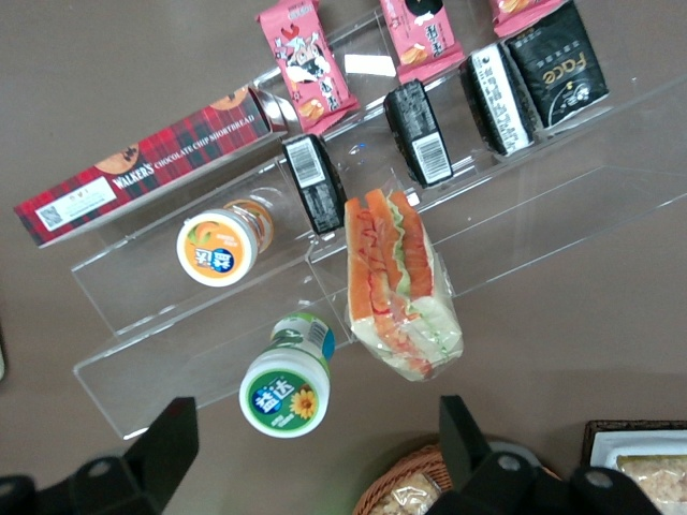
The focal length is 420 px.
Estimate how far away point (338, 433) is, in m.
0.527
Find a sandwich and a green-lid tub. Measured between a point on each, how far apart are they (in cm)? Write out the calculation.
Sandwich: pixel (398, 284), depth ≈ 21.6 cm
Green-lid tub: pixel (286, 387), depth ≈ 25.1 cm
Offset across the image ≈ 9.1 cm
Depth offset = 25.1 - 21.6 = 3.5 cm
Distance = √(offset across the image² + depth offset²) = √(9.1² + 3.5²) = 9.7 cm
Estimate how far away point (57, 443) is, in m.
0.558
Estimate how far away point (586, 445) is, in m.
0.503
